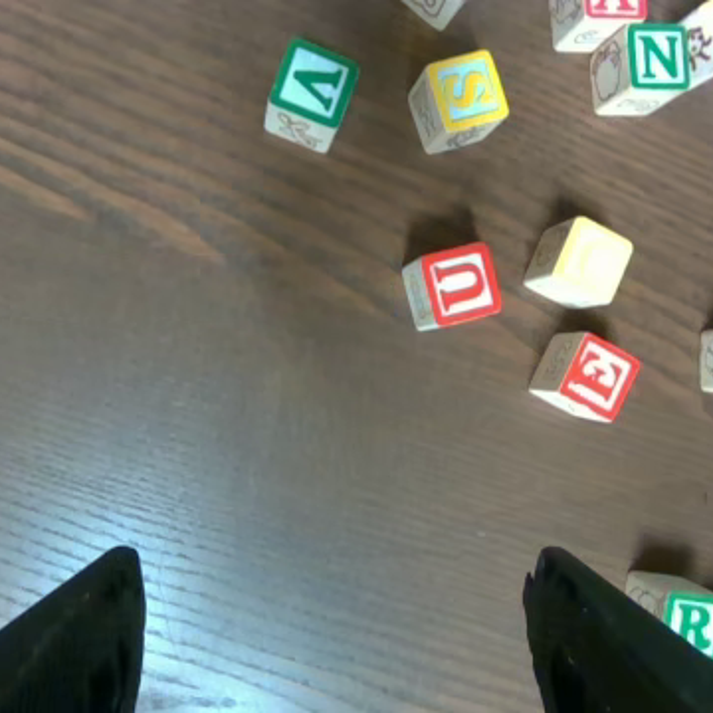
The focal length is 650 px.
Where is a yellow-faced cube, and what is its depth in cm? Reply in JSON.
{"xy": [579, 260], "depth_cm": 27.4}
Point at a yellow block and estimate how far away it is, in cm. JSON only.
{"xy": [470, 98], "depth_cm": 26.8}
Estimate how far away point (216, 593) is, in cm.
28.0
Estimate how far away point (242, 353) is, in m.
0.283
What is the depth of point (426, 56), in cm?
29.7
